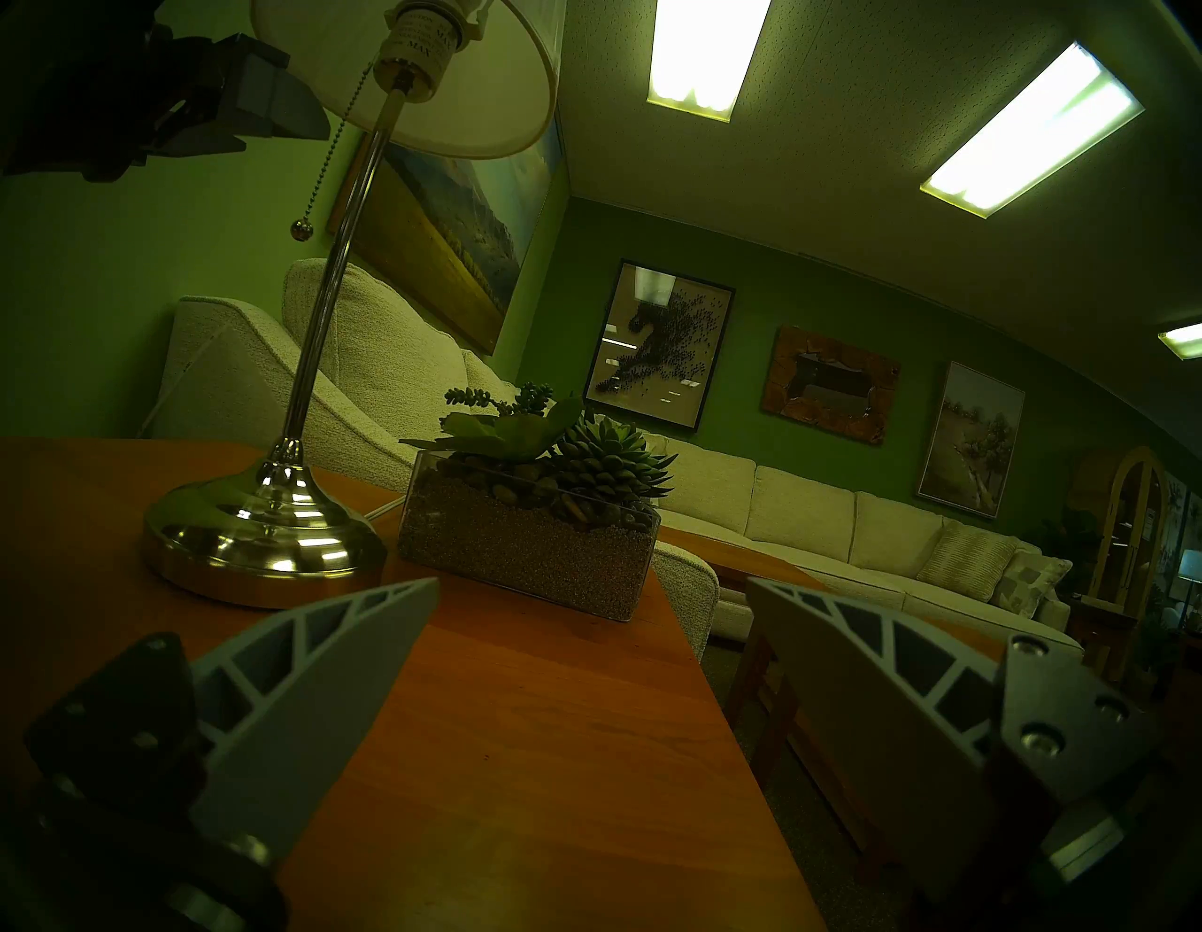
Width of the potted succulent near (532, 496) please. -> About 20 cm.
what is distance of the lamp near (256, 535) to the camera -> About 23 cm.
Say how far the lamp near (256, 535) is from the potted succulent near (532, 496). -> About 19 cm.
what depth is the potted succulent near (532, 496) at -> About 36 cm.
